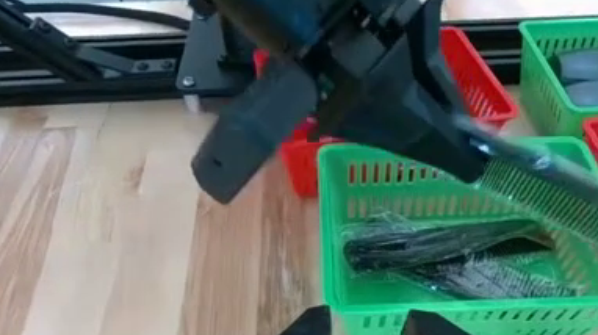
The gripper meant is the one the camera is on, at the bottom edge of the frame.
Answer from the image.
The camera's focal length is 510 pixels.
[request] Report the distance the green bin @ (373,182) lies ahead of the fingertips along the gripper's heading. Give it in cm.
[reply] about 20.2 cm
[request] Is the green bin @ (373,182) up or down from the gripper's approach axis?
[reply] down
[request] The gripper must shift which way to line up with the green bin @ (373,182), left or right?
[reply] right
